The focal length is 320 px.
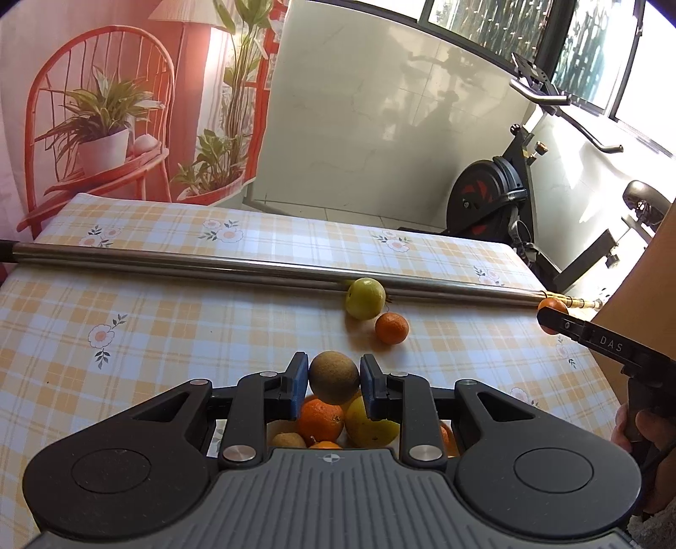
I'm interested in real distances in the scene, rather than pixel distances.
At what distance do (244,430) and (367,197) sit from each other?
1556mm

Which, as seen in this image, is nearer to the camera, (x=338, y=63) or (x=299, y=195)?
(x=338, y=63)

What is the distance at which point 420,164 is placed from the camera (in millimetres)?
1455

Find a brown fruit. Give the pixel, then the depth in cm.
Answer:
[333,376], 12.9 cm

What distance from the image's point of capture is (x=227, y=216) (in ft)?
1.523

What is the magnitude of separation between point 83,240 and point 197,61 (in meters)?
0.590

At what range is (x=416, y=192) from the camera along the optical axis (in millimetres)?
1560

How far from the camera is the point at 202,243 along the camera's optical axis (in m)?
0.403

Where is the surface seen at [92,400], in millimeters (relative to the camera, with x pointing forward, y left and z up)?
(208, 213, -102)

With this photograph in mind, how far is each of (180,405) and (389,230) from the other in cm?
51.7

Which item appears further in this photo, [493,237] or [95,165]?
[493,237]

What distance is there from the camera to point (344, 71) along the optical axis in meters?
1.106

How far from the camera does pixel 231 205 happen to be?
1.166 m

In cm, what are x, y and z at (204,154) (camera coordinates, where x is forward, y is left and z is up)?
(86.6, 39.5, 40.6)

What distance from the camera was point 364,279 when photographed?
0.353m

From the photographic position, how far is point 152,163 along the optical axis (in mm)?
674

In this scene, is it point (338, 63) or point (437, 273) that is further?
point (338, 63)

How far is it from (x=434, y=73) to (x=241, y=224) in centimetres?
126.7
